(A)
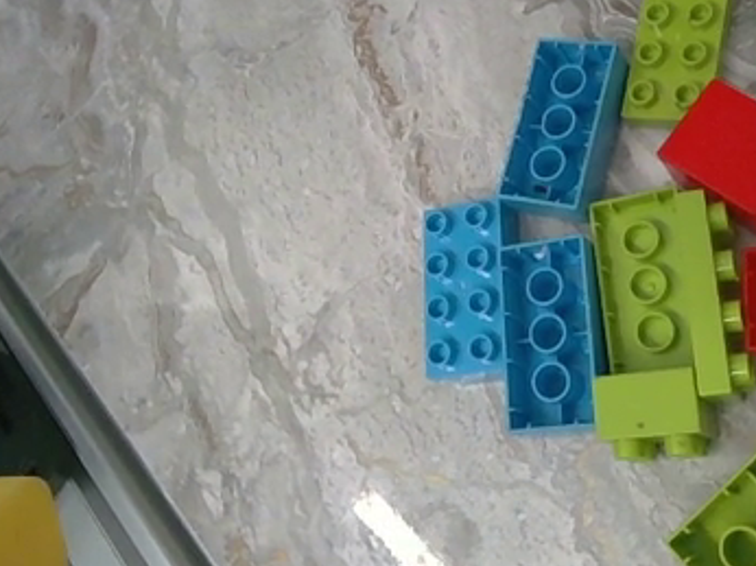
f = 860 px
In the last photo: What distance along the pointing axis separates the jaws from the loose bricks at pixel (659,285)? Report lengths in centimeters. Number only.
17.6

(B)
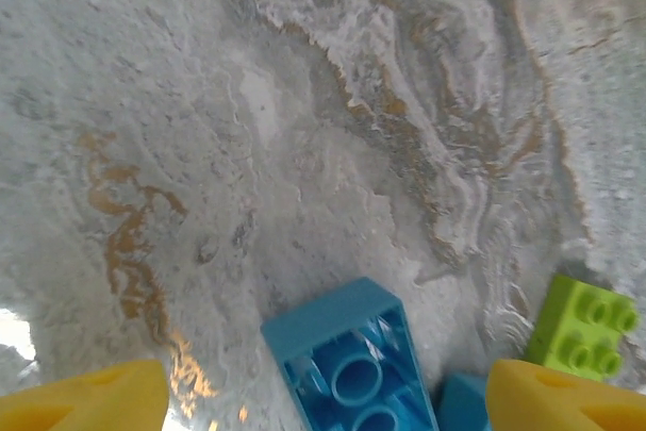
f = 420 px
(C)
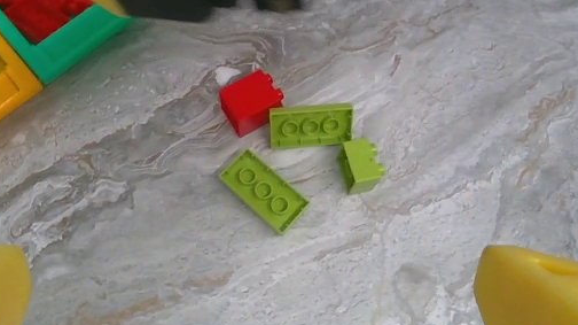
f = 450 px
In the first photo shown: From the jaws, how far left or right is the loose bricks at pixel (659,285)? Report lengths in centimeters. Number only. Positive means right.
+6.5

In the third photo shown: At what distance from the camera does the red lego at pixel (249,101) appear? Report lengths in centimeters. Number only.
34.5

